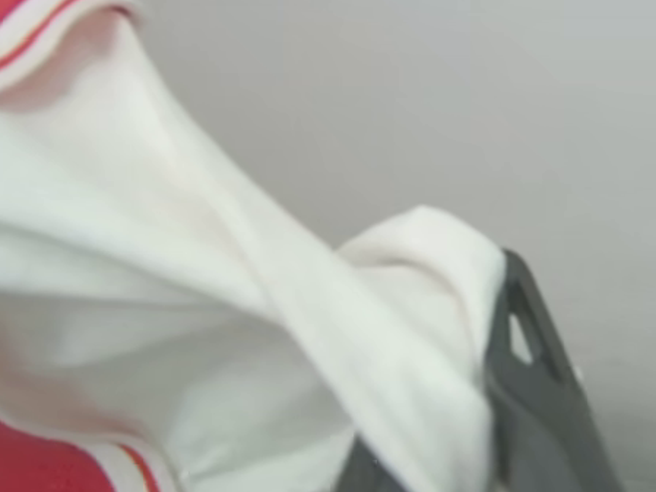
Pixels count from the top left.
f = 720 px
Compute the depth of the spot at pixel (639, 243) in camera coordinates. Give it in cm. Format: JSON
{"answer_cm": 45.9}
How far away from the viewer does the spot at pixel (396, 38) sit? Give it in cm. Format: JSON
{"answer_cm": 40.4}
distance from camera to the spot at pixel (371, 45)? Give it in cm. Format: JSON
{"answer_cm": 41.0}
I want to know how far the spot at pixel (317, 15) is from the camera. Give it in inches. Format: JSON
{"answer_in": 16.0}
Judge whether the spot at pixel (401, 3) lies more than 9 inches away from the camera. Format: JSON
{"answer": true}
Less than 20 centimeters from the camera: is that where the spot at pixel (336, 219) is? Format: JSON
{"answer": false}
